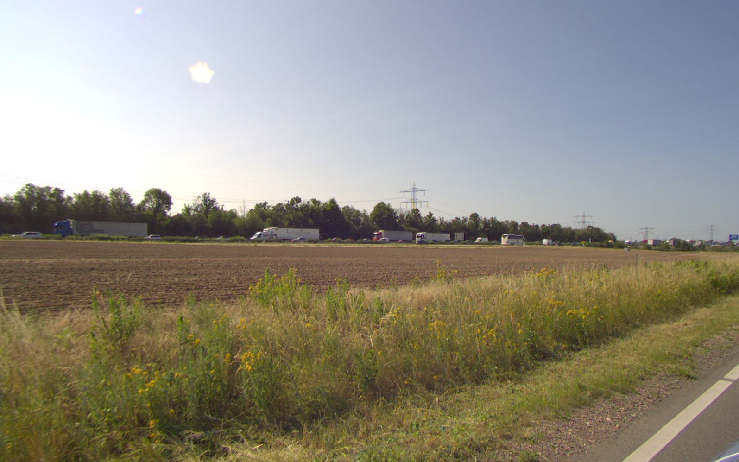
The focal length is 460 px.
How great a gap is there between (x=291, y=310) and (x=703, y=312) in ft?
33.7

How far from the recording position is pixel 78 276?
12.2 meters

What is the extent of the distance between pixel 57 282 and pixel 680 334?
42.3ft

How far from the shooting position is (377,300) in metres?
8.06

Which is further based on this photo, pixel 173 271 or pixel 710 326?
pixel 173 271

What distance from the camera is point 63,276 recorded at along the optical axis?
12.0 metres

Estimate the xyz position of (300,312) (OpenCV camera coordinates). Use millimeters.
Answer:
(-1062, 1190, 6905)

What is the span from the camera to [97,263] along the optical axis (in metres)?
17.3

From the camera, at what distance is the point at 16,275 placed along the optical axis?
39.0 ft

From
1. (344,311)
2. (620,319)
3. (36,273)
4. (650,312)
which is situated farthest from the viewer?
(36,273)

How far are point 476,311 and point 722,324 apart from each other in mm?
5168

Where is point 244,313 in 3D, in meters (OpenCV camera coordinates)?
(-1.84, 1.16, 6.65)

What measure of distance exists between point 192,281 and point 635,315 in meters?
10.5

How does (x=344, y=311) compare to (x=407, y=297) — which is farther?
(x=407, y=297)

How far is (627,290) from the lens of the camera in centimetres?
1002

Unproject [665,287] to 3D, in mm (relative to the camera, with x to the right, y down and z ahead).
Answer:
(7357, 1364, 11833)

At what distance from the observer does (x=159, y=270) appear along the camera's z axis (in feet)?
48.2

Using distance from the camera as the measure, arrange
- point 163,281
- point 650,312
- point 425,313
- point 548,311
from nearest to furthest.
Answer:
1. point 425,313
2. point 548,311
3. point 650,312
4. point 163,281

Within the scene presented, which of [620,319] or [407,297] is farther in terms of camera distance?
[620,319]

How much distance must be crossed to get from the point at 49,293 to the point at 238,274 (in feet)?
19.8

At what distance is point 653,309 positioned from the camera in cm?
1051

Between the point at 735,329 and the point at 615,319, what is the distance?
1.84 meters

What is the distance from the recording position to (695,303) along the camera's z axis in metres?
13.2
